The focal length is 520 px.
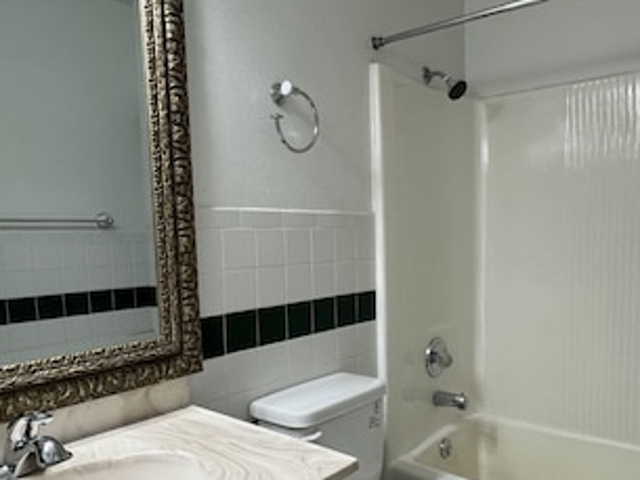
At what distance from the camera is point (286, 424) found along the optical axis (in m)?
1.34

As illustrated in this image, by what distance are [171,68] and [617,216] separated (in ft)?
5.49

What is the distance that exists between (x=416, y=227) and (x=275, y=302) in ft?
2.51

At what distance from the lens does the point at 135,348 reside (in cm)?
118

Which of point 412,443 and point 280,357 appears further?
point 412,443

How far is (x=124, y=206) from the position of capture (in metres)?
1.21

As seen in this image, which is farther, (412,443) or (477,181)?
(477,181)

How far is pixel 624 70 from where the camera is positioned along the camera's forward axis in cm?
194

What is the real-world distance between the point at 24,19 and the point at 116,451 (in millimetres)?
862

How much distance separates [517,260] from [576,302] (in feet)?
1.00

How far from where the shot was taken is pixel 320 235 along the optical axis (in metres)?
1.62

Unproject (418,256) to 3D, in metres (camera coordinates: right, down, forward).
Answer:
(0.40, 0.07, 2.03)

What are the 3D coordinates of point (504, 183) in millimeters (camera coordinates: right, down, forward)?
(833, -243, 2260)

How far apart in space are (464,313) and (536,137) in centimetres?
82

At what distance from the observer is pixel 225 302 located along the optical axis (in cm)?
137

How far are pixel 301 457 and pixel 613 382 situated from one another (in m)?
1.59

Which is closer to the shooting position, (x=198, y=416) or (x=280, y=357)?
(x=198, y=416)

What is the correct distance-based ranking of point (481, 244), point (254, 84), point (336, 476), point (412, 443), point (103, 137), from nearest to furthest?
point (336, 476), point (103, 137), point (254, 84), point (412, 443), point (481, 244)

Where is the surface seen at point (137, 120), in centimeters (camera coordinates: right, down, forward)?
(-39, -26, 123)

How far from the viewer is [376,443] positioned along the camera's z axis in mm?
1564

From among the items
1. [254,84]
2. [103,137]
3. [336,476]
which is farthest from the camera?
[254,84]

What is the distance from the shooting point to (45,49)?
1151 mm

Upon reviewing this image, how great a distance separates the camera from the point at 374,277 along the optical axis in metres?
1.82
